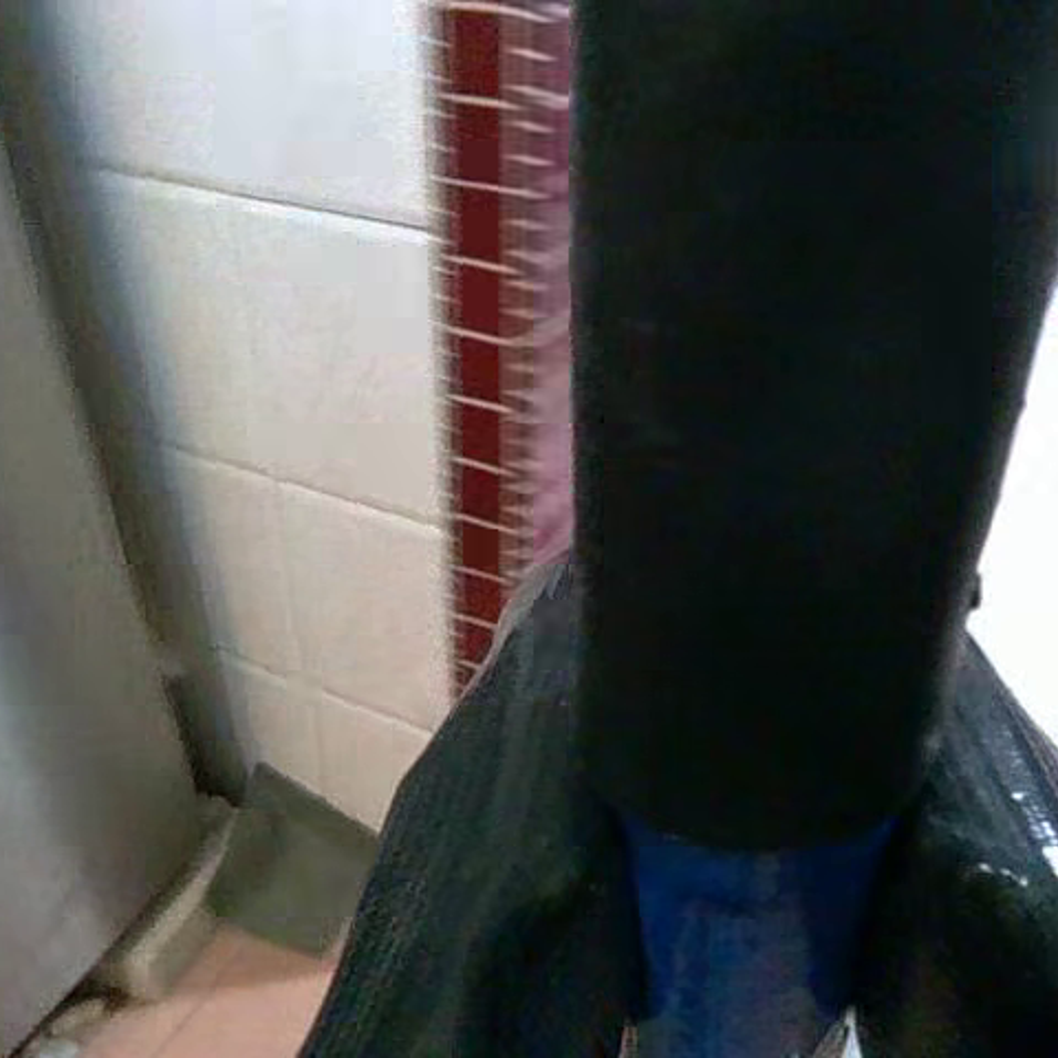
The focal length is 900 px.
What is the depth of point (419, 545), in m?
0.706
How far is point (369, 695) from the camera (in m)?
0.820
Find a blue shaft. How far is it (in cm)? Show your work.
Location: (754, 935)
Endpoints: (644, 939), (860, 942)
Size in pixels = √((860 - 644)² + (942 - 939)²) = 216 px
Real size ≈ 1.6 cm
Depth = focal length × real size / size in pixels = 900 × 1.6 / 216 = 6.7 cm
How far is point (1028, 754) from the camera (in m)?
0.062
